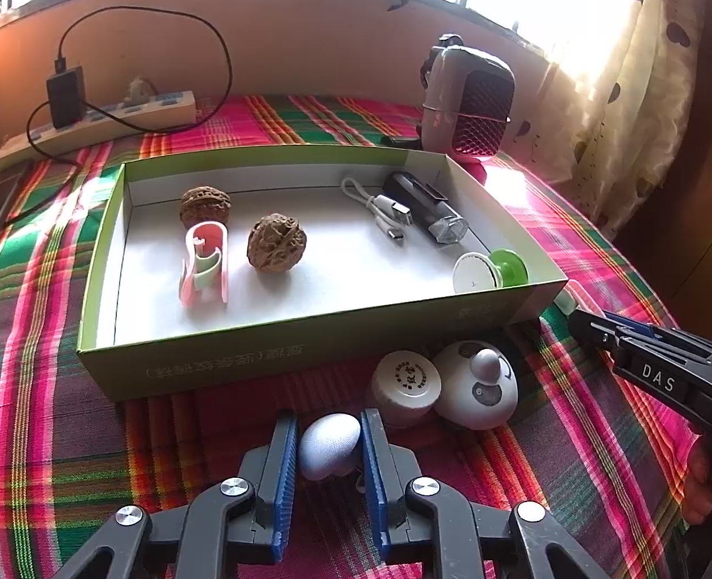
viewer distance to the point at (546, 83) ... 58 cm
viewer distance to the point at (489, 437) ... 14 cm
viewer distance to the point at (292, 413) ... 11 cm
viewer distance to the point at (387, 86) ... 51 cm
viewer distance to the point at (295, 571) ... 8 cm
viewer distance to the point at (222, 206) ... 18 cm
